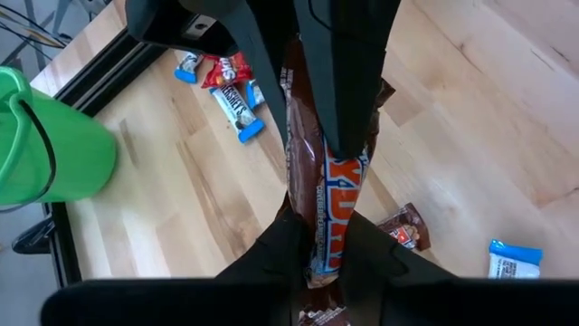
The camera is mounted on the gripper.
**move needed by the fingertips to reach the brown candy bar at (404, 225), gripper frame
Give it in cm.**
right by 8.6 cm / down by 7.9 cm / forward by 12.2 cm

